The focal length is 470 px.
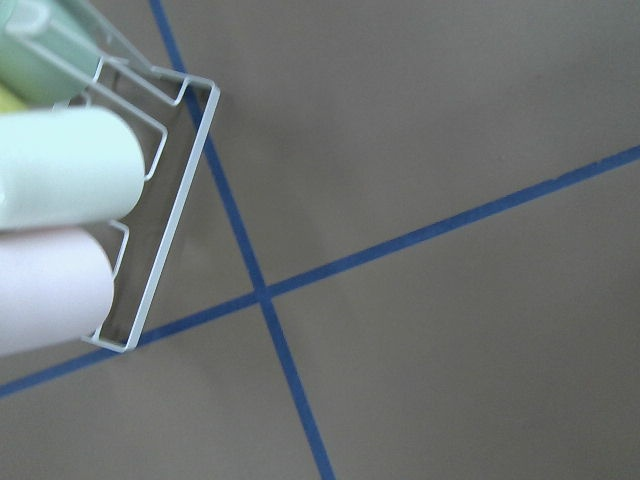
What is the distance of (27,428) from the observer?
36.5 centimetres

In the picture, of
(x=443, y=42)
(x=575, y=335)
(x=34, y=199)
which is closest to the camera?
(x=34, y=199)

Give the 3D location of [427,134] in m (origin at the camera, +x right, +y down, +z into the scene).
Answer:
(0.082, -0.083, 0.355)

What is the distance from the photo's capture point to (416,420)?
331mm

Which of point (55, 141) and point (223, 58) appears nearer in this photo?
point (55, 141)

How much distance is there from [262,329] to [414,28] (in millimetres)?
263

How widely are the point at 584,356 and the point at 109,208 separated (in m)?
0.328

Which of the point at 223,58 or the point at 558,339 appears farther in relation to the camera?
the point at 223,58

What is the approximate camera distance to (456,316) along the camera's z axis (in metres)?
0.336

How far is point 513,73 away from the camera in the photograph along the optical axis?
0.352 meters

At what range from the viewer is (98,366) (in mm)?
364

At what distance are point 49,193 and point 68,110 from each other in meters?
0.058

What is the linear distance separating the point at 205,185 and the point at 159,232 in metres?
0.052

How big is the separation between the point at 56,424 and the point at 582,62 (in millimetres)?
490

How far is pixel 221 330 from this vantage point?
35.6cm

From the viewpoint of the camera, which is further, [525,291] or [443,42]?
[443,42]

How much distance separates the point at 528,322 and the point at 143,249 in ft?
0.969

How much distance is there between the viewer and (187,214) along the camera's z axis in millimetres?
370

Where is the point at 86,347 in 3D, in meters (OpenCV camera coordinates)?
(-0.185, 0.083, 0.367)

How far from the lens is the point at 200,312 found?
0.360m

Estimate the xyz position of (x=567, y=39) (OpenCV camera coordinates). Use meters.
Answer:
(0.187, -0.154, 0.351)

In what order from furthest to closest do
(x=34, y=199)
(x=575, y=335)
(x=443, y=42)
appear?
(x=443, y=42) → (x=575, y=335) → (x=34, y=199)

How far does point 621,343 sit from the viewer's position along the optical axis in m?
0.321
